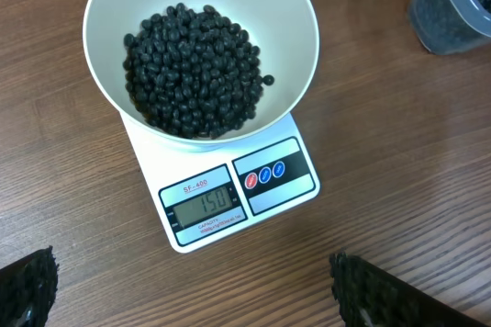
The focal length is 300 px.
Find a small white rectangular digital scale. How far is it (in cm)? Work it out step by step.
Pixel: (220, 188)
Endpoints: (149, 188), (297, 128)
Apparent size = sqrt((297 - 149)^2 + (188 - 128)^2) = 160 px
Physical size: about 15.1 cm
Distance = focal length * physical size / apparent size = 300 * 15.1 / 160 = 28.3 cm
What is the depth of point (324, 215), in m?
0.297
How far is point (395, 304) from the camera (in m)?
0.070
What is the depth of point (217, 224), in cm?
27.1
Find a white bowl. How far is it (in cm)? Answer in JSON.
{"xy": [277, 19], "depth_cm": 25.1}
